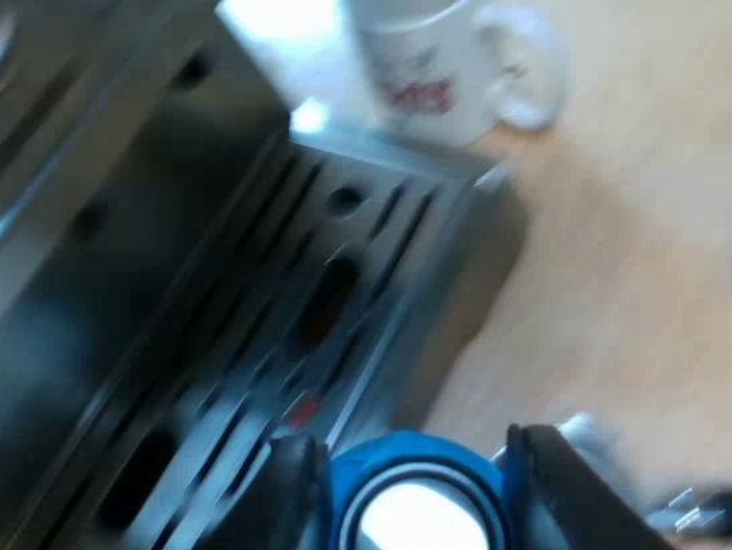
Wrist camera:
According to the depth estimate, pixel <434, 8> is 18.4 inches from the camera.
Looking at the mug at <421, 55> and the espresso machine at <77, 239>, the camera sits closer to the espresso machine.
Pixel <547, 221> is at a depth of 16.8 inches.
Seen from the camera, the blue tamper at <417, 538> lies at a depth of 4.1 inches.
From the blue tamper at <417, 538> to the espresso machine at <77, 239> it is 10.7 inches.
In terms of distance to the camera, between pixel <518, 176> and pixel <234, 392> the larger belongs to pixel <518, 176>.
